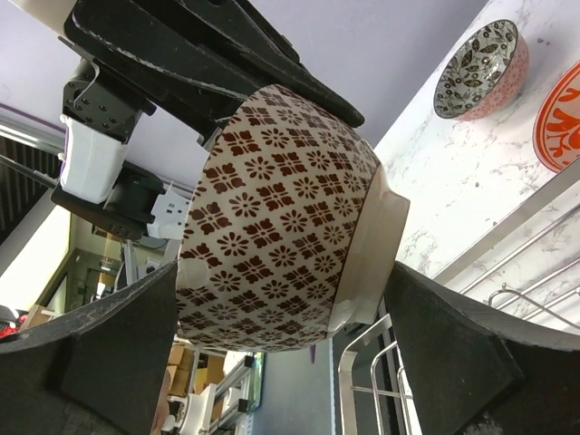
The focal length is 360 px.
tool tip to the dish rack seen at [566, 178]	18 cm.
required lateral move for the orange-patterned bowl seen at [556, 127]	Right.
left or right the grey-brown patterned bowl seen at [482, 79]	Right.
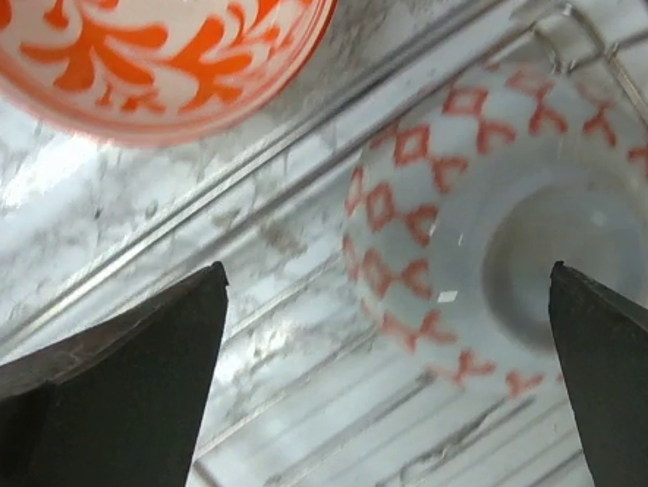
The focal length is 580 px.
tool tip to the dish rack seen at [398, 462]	13 cm.
